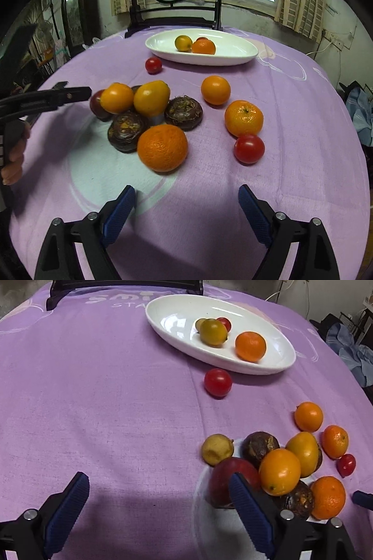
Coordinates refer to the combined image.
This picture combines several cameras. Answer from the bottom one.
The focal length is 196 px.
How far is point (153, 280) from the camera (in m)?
0.37
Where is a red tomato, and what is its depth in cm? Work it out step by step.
Pixel: (218, 382)
Edge pixels: (212, 397), (222, 369)
Apparent span = √((222 - 212)² + (397 - 369)²) = 30 px
Actual span ≈ 3.2 cm
Distance = focal length × actual span / apparent span = 196 × 3.2 / 30 = 20.9 cm
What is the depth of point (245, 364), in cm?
19.4
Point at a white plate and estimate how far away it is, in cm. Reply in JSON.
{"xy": [180, 320], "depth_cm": 30.5}
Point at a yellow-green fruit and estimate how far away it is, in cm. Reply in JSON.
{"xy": [213, 332], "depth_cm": 24.0}
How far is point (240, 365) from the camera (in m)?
0.20
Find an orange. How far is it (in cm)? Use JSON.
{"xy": [250, 346], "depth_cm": 22.6}
